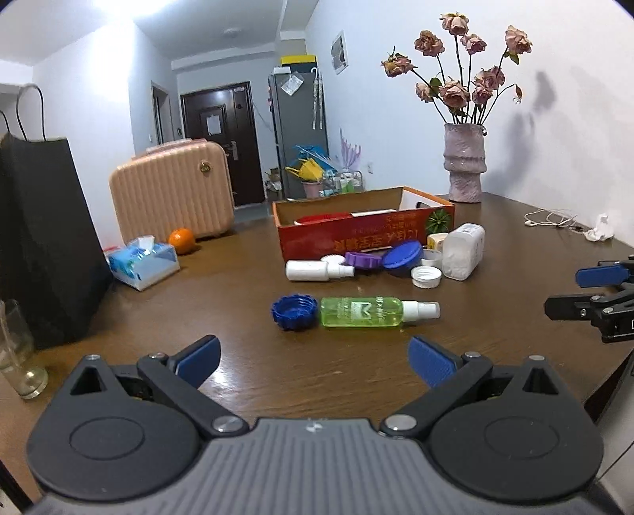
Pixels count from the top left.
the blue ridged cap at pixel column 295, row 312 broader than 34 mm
Yes
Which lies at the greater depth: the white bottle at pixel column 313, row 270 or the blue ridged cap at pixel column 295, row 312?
The white bottle
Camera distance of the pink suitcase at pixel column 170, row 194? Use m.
0.634 m
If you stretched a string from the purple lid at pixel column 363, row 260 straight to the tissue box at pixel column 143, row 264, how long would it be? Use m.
0.381 m
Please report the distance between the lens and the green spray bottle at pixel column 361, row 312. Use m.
0.307 m
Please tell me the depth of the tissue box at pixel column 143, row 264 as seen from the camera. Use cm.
46.9 cm
